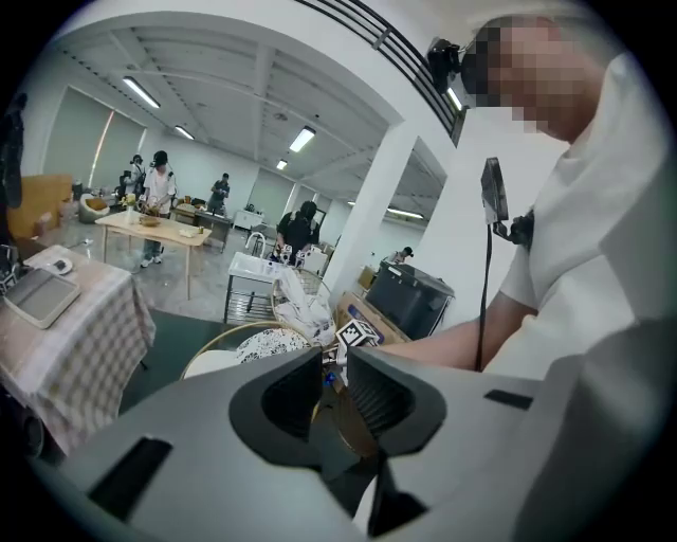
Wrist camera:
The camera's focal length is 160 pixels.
the depth at point (241, 136) (meters)?
3.13
Depth of point (431, 311) from the viewer (meters)?
1.05
I need to know: is point (310, 142) nearer the camera than point (280, 321) is? (yes/no)
no
I'd like the distance from the camera to point (345, 255). Measure in meters.
1.50
Judging from the image, how far is point (345, 255) from point (241, 136) (meters)?
4.65
I want the one farther from the camera, point (371, 170) or point (292, 137).
point (292, 137)
